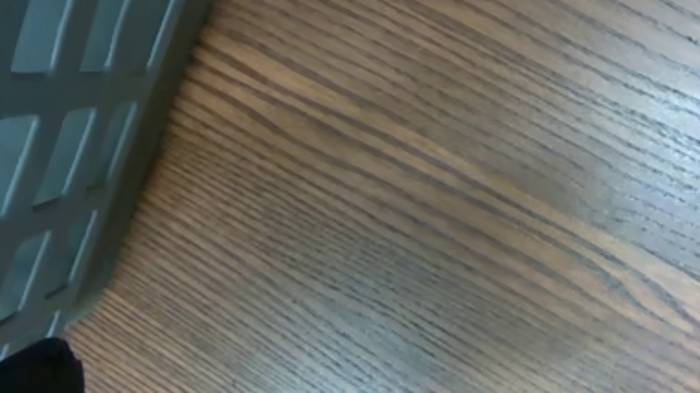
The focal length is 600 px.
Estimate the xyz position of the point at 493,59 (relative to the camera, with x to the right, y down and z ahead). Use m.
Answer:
(0.049, -0.046, 0.197)

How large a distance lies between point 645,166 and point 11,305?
194mm

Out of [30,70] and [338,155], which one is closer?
[30,70]

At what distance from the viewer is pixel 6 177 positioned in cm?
14.4

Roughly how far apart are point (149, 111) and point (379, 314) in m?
0.108

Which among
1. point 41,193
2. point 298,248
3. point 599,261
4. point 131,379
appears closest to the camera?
point 41,193

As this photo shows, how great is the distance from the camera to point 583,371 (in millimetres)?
205

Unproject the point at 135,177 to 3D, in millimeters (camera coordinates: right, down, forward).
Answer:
(-78, -7, 224)

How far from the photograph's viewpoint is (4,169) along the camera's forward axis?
0.468ft

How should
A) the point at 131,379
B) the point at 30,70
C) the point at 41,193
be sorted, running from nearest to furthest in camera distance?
1. the point at 30,70
2. the point at 41,193
3. the point at 131,379

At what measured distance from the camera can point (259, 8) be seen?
0.708ft

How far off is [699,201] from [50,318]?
21.2cm

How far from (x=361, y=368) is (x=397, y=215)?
0.060 meters

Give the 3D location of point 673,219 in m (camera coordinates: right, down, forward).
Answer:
(0.107, 0.008, 0.190)

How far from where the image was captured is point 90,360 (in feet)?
0.845

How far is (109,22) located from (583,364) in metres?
0.182

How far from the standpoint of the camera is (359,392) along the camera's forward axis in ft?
0.750

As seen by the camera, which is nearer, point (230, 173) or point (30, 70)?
point (30, 70)

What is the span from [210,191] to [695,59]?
176 millimetres

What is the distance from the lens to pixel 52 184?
0.159 meters

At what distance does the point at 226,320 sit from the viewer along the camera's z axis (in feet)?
0.782

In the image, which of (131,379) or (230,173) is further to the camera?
(131,379)

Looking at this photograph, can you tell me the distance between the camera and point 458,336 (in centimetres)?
21.5
